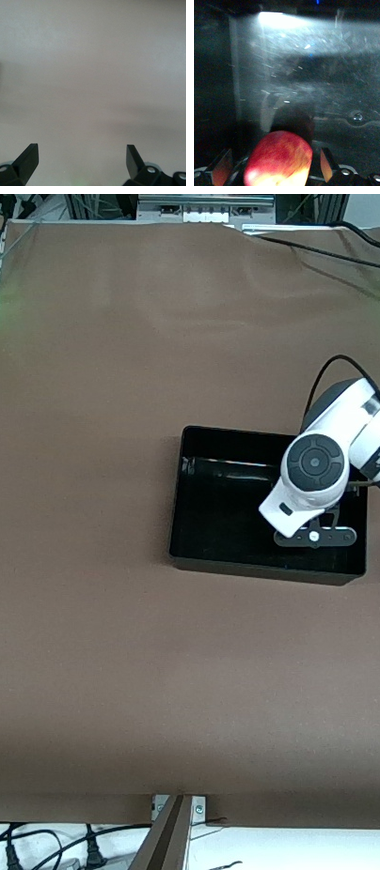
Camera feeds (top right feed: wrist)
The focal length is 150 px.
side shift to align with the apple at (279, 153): 4 mm to the right
